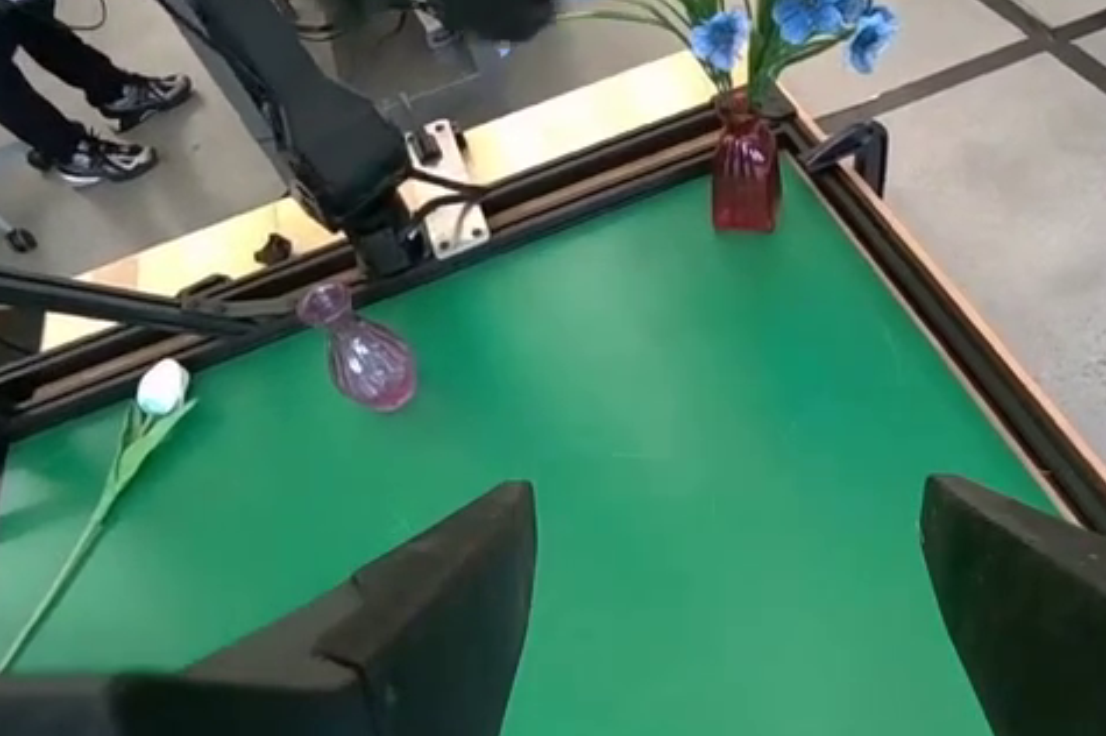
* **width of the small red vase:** 1.9 in
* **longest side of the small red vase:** 4.2 in
